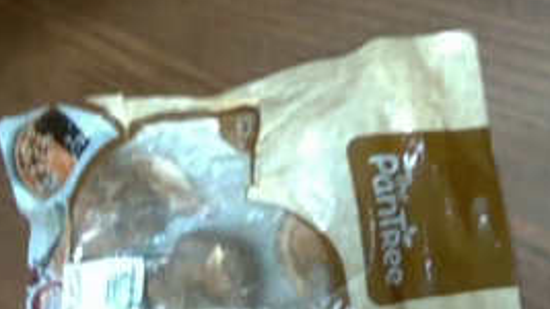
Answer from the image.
Work out how far the surface at (328, 295) is from the surface at (91, 285). (Unit: cm) Just the number.
10.8

Work out how far the surface at (178, 204) is from the surface at (433, 279). (Unit: cm) Just the number.
11.7

Work out how far the surface at (501, 112) is from the surface at (69, 223). (Unit: cm) Just the number.
20.2

I'd like the distance from the camera to the surface at (91, 285). (Unit: cm) Just the number.
30.7

